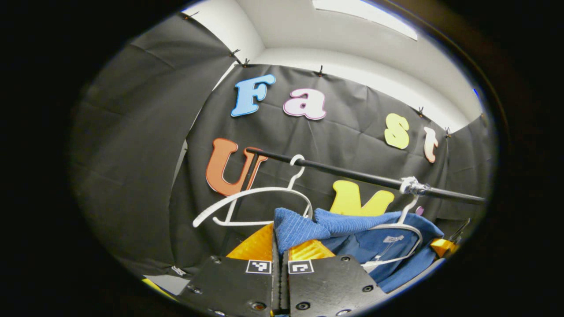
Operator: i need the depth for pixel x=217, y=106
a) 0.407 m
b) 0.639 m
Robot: b) 0.639 m
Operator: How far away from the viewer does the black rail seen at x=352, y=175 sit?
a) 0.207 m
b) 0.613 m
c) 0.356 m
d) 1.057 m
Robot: a) 0.207 m
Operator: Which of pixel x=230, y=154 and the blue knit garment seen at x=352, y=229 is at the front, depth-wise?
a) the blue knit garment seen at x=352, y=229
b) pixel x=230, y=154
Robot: a) the blue knit garment seen at x=352, y=229
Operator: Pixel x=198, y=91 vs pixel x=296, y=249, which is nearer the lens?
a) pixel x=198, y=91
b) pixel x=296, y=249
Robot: b) pixel x=296, y=249
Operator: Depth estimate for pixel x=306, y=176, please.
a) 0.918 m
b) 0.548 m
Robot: b) 0.548 m
